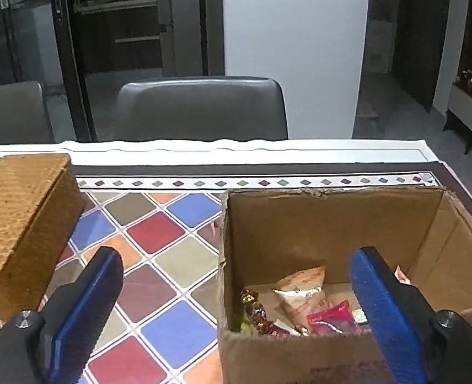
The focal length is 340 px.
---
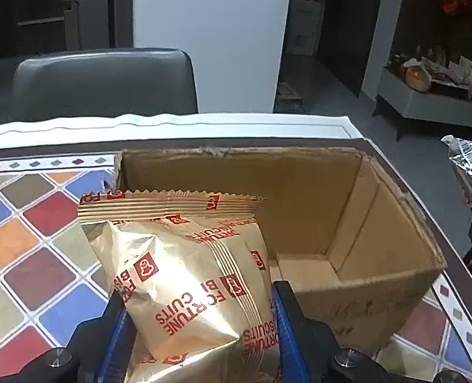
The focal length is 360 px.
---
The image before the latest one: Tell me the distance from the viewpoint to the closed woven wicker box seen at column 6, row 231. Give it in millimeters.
~338 millimeters
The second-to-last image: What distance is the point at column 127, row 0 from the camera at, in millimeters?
~2834 millimeters
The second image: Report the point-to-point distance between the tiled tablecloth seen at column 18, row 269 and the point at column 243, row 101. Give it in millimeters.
~1286 millimeters
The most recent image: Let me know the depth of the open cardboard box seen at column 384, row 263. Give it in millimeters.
~308 millimeters
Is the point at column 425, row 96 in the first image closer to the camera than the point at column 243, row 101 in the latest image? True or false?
False
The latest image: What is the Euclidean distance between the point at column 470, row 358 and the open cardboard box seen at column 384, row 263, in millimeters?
~186 millimeters
